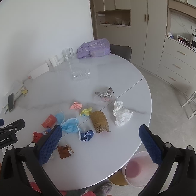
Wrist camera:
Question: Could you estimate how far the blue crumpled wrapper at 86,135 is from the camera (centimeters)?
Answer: 32.6 cm

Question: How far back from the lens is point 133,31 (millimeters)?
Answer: 1540 mm

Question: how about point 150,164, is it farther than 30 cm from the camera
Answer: Yes

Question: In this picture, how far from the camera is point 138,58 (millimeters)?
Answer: 1881 mm

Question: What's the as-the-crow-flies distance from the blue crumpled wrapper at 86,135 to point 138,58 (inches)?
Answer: 83.5 in

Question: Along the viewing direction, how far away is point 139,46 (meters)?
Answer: 1.667 m

